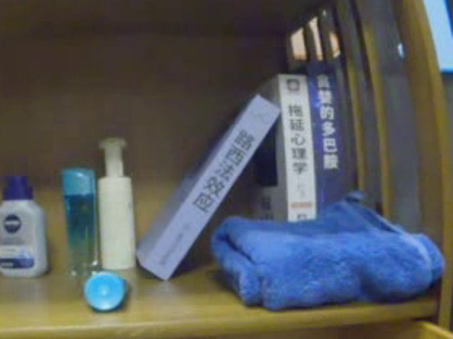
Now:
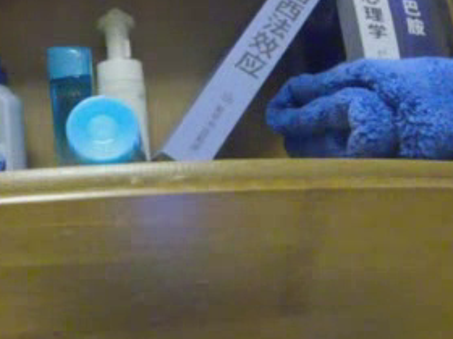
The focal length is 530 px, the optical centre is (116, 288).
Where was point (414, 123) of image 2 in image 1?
[269, 292]
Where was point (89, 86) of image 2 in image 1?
[93, 202]
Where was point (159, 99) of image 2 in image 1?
[144, 199]
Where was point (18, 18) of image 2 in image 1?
[39, 123]
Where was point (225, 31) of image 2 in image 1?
[195, 152]
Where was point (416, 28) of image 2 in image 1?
[331, 162]
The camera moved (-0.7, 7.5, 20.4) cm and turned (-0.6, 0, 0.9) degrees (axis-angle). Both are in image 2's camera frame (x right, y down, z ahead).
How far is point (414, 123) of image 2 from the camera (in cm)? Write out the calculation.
Match in image 1: (269, 292)
Lens distortion: too large to triangulate
Estimated depth ~ 18.1 cm
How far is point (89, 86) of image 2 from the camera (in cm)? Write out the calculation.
Match in image 1: (93, 202)
Lens distortion: too large to triangulate
Estimated depth ~ 44.2 cm
